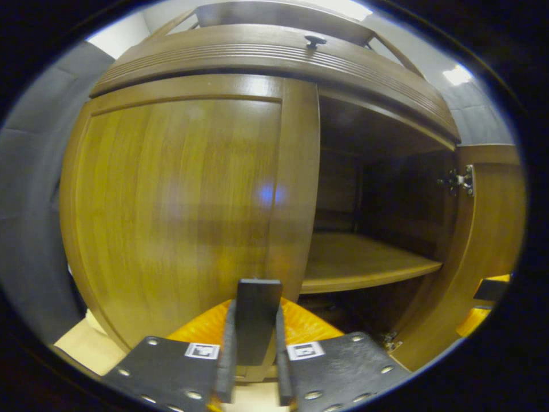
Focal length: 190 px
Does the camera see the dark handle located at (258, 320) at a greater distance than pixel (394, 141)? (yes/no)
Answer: No
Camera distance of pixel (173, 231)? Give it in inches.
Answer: 5.0 inches
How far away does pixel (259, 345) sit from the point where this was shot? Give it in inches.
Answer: 3.8 inches
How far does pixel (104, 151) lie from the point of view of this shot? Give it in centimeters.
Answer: 10.6 centimeters
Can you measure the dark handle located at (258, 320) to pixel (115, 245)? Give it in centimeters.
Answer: 14.2 centimeters
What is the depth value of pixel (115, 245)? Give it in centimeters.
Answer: 11.5 centimeters
